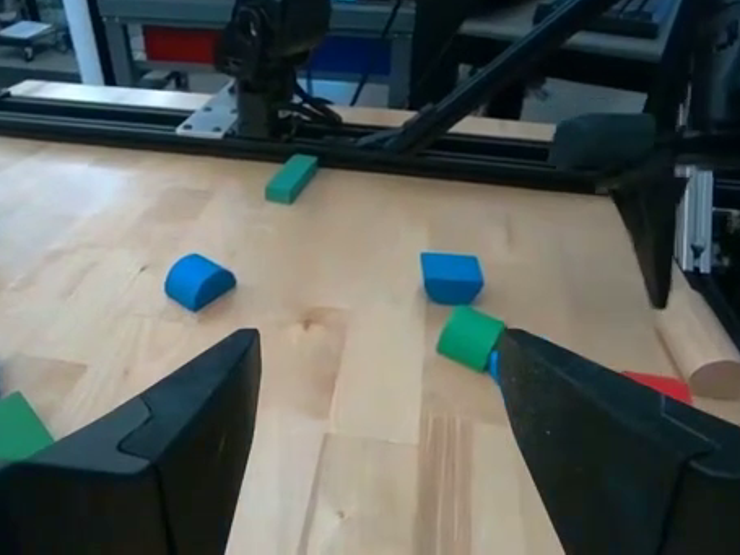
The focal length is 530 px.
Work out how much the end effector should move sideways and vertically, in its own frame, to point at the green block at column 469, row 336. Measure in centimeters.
7.1 centimeters to the right, 8.5 centimeters down
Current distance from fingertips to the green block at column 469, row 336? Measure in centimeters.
20.7 centimeters
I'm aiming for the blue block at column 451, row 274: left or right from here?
right
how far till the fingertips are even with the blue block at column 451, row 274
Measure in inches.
8.9 inches
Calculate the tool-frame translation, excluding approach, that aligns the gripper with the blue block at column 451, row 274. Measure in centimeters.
7.0 centimeters to the right, 6.6 centimeters down
